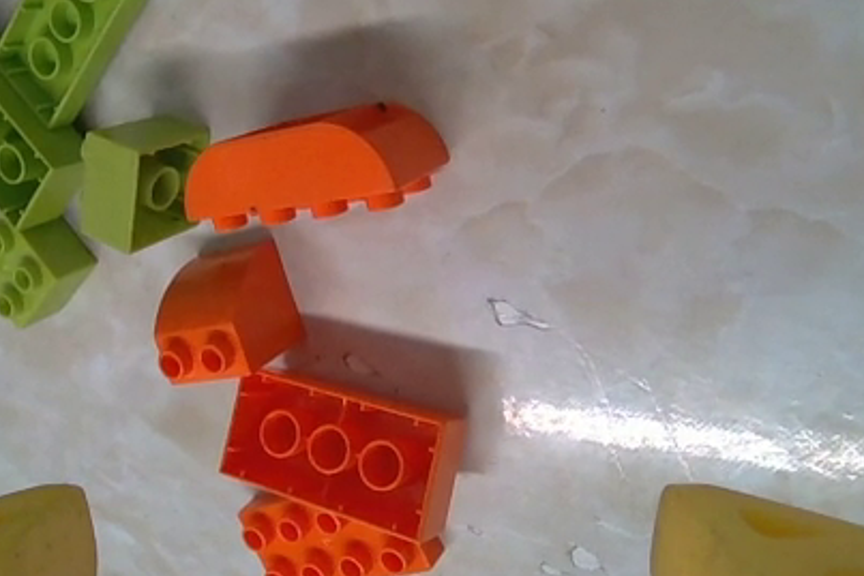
Ignoring the half of the frame that the nearby green brick at (142, 180) is missing from, which half remains to look at, right or left? Answer in JSON.
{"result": "left"}
In a horizontally mirrored copy of this shot, the flat orange brick at (339, 444) sits on which side of the nearby green brick at (142, 180), right or left? Answer in JSON.
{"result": "left"}
